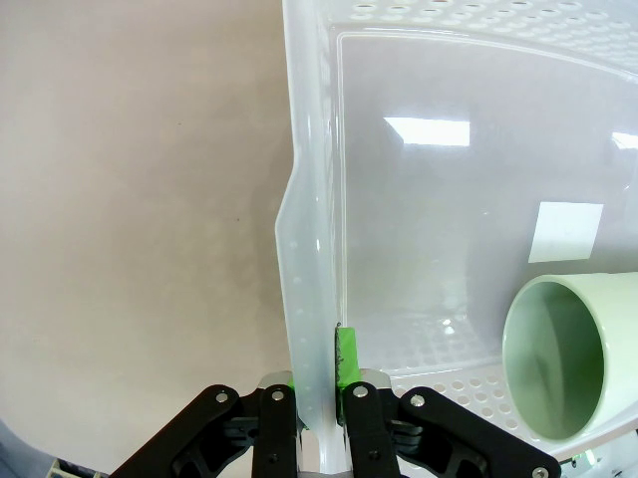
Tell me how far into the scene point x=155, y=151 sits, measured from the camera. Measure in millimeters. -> 155 millimeters
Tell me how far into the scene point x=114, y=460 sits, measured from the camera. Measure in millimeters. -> 290 millimeters
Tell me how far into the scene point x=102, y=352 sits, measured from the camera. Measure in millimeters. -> 215 millimeters
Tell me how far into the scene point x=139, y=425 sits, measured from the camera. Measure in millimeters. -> 253 millimeters
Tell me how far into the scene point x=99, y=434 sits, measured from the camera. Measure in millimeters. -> 268 millimeters
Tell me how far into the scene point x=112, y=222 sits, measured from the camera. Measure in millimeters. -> 172 millimeters
